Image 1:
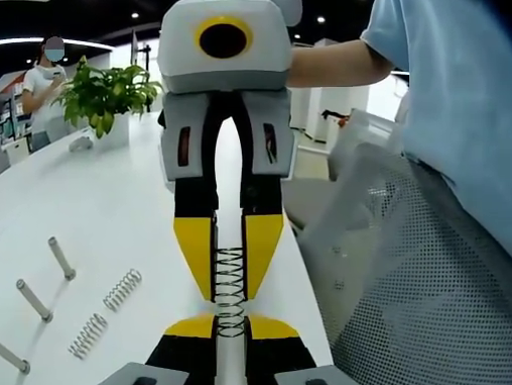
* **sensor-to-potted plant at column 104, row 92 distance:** 502 millimetres
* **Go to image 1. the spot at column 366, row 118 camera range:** 1042 millimetres
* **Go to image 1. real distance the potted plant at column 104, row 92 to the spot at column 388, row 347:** 847 millimetres
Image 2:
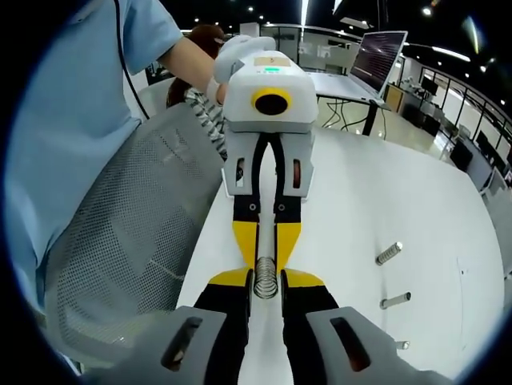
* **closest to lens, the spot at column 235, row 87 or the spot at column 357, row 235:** the spot at column 235, row 87
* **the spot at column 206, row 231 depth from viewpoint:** 258 millimetres
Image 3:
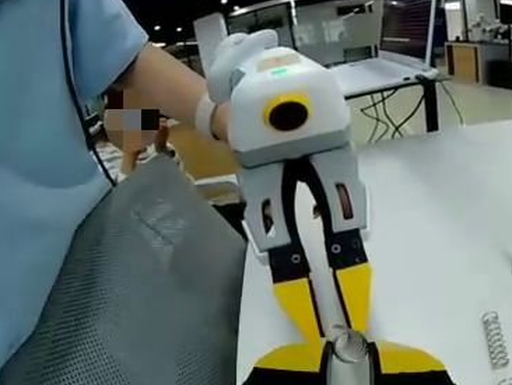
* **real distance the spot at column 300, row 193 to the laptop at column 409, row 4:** 466 millimetres
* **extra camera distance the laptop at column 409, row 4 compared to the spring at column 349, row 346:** 358 millimetres
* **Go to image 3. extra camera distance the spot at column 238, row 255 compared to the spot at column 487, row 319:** 218 millimetres
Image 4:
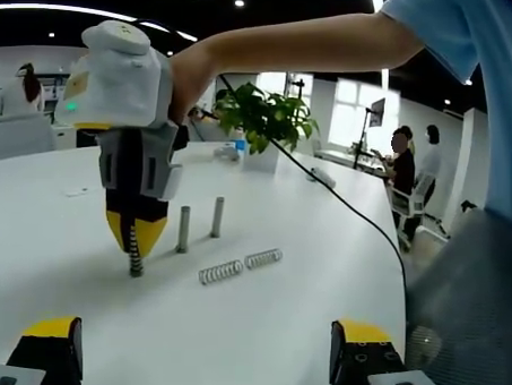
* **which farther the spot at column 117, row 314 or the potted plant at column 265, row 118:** the potted plant at column 265, row 118
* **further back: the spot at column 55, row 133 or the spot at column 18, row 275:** the spot at column 55, row 133
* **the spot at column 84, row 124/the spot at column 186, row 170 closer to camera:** the spot at column 84, row 124
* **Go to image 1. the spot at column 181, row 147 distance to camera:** 115 millimetres
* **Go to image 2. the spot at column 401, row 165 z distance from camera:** 380 millimetres
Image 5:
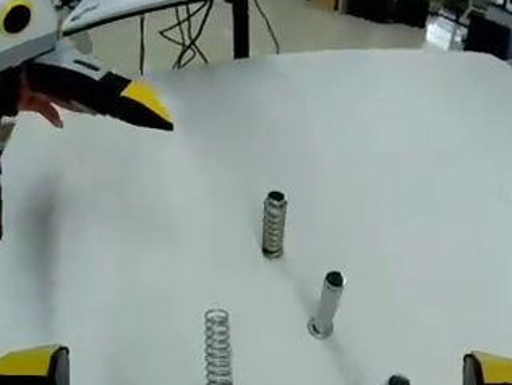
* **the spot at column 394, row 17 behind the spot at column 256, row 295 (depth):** 3801 millimetres
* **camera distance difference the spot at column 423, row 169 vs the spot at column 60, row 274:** 104 millimetres
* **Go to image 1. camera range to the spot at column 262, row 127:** 123 millimetres
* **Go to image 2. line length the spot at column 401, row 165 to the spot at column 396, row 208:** 209 millimetres
